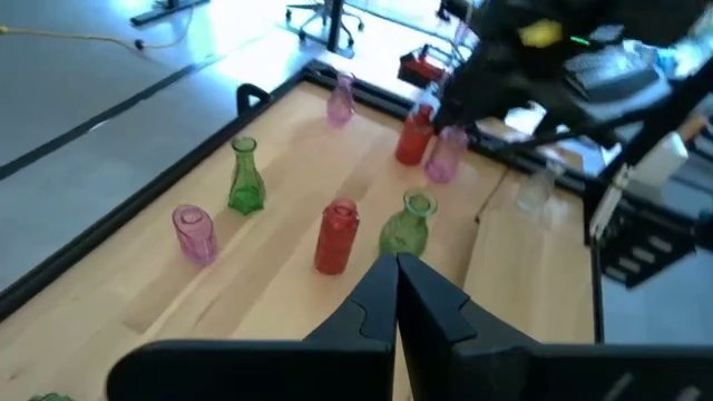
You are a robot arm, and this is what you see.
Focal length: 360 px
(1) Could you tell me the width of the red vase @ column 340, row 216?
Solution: 4.7 cm
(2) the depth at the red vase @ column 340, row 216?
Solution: 47.4 cm
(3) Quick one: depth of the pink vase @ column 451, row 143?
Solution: 69.5 cm
